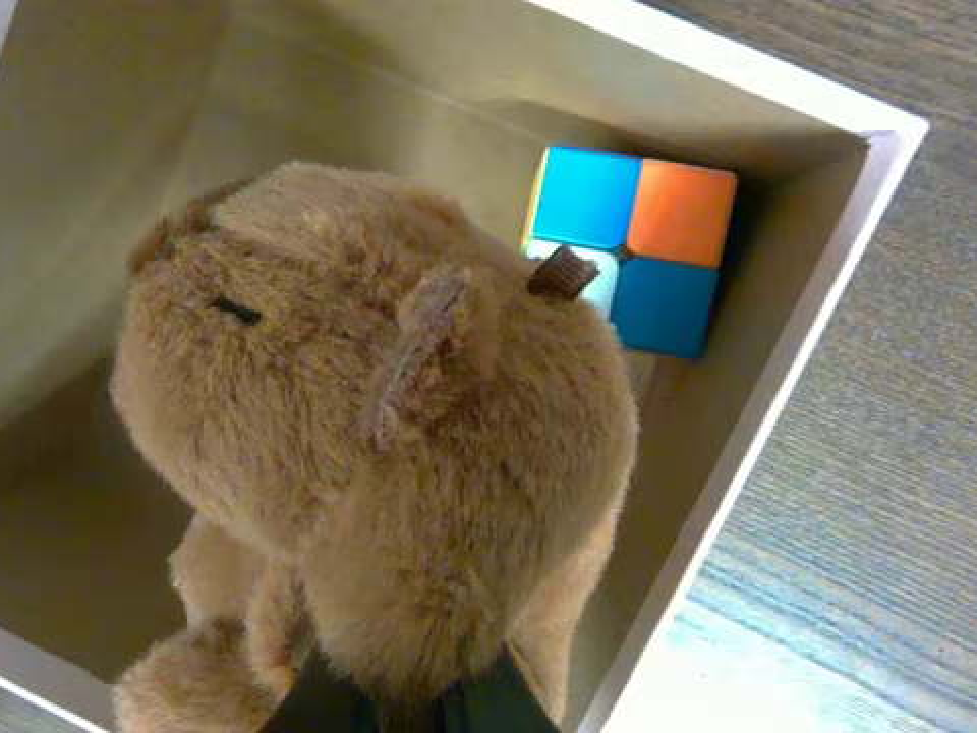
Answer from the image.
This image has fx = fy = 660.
**Question:** Jaw opening for the cube at (666, 288)?
**Answer:** approx. 24 millimeters

**Question:** Of the cube at (666, 288) and the brown teddy bear, which has the smaller depth?
**Answer:** the brown teddy bear

